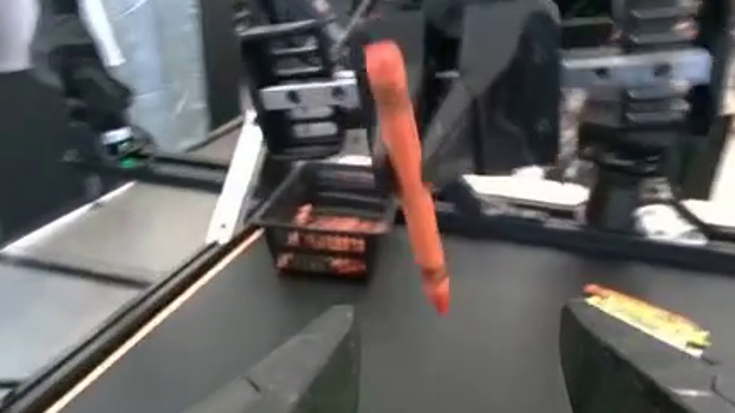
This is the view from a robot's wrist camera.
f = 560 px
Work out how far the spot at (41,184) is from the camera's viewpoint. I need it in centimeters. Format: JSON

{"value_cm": 233.3}

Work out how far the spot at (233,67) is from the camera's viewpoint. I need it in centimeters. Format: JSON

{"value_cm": 359.1}

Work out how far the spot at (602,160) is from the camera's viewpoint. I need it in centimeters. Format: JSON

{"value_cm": 52.6}

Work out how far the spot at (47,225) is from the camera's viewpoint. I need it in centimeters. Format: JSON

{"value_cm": 238.3}

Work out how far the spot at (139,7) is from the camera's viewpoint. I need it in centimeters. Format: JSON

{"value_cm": 278.7}

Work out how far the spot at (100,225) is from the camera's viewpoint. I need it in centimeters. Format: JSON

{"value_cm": 246.9}

